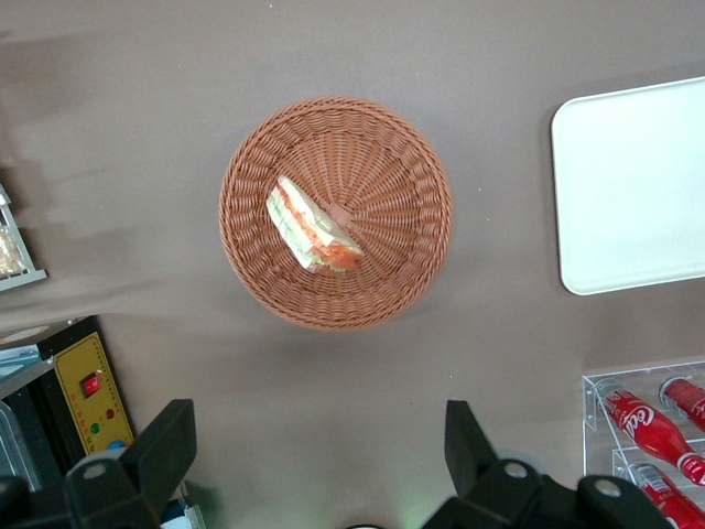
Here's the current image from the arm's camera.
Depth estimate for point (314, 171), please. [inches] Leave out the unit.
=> 22.2
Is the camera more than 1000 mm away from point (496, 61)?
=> No
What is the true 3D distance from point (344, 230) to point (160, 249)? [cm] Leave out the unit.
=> 26.4
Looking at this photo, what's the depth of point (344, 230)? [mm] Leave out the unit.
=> 571
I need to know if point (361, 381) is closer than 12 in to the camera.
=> No
